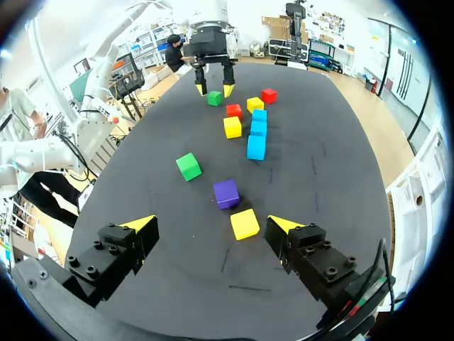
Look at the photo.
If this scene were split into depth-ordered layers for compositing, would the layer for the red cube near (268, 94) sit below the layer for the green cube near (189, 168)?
yes
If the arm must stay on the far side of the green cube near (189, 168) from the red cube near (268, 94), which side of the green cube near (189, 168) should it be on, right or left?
left
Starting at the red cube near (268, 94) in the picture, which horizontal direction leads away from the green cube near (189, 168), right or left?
right
